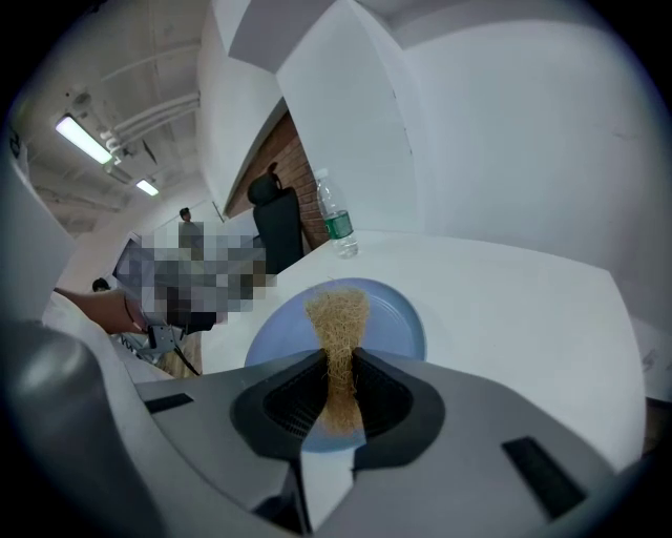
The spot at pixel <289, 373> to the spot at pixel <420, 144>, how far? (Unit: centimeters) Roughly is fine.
It comes to 52 cm.
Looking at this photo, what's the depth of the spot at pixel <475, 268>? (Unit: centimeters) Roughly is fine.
Approximately 24 cm.
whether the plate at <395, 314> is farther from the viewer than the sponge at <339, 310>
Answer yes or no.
yes
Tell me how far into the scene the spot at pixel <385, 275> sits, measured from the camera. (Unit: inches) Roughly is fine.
12 in, roughly.
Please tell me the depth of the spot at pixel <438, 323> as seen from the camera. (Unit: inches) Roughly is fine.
Estimated at 8 in.
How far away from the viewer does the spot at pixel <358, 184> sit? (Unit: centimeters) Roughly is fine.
About 46 cm from the camera.
